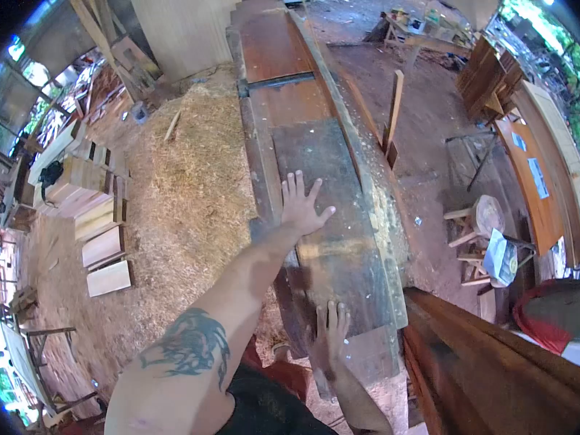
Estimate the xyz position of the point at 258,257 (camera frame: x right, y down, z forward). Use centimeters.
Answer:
(-5.6, 7.0, 38.9)

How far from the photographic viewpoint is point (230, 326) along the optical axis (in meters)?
0.244

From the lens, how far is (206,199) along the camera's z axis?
1.312 metres

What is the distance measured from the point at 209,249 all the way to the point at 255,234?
0.847m

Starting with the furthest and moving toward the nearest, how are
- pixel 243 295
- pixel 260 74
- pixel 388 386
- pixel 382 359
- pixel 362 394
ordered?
pixel 388 386
pixel 260 74
pixel 382 359
pixel 362 394
pixel 243 295

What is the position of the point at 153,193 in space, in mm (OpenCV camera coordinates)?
(-993, -187, 1403)

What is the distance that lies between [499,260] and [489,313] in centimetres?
92.3

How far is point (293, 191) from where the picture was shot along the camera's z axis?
0.622 meters

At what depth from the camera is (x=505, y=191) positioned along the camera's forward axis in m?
1.902

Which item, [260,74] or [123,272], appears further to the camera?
[123,272]

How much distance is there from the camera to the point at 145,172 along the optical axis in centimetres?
151.2

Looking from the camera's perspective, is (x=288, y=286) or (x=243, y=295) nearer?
(x=243, y=295)

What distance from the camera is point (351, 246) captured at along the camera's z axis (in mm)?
599

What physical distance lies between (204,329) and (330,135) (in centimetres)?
65.0

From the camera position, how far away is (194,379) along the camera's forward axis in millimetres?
148

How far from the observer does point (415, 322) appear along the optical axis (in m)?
0.931

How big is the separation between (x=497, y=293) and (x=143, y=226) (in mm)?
3385

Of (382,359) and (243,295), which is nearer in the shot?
(243,295)

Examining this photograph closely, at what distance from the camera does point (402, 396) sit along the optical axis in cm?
101.4

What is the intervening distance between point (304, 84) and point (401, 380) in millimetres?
1800

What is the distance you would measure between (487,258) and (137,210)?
9.554 ft

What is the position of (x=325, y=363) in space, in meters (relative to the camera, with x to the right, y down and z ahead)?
(0.089, 0.375, 0.480)

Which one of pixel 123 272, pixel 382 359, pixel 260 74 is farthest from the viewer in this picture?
pixel 123 272
